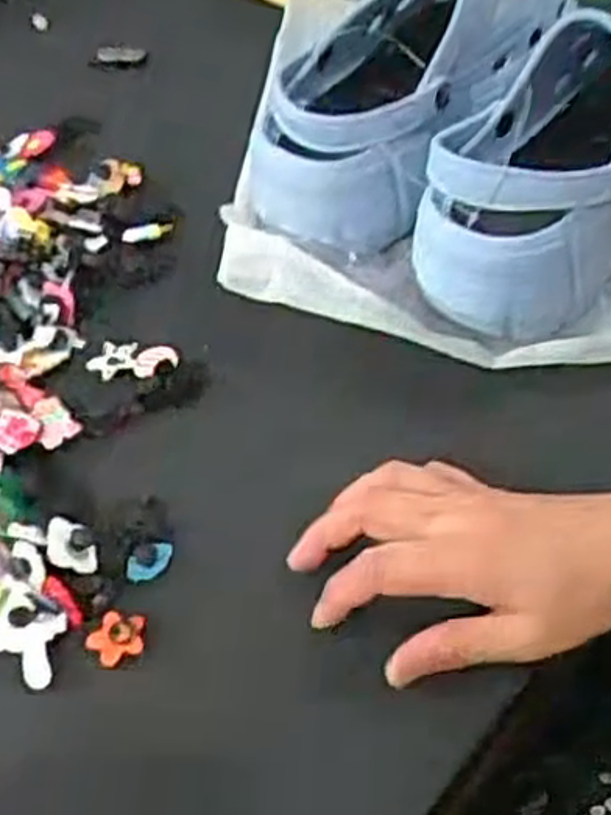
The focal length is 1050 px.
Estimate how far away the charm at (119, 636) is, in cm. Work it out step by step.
Edge pixels: (85, 639), (145, 639)
Real size: about 2.7 cm
Size in pixels = 145 - 85 = 60 px
Depth = focal length * real size / size in pixels = 1050 * 2.7 / 60 = 47.2 cm
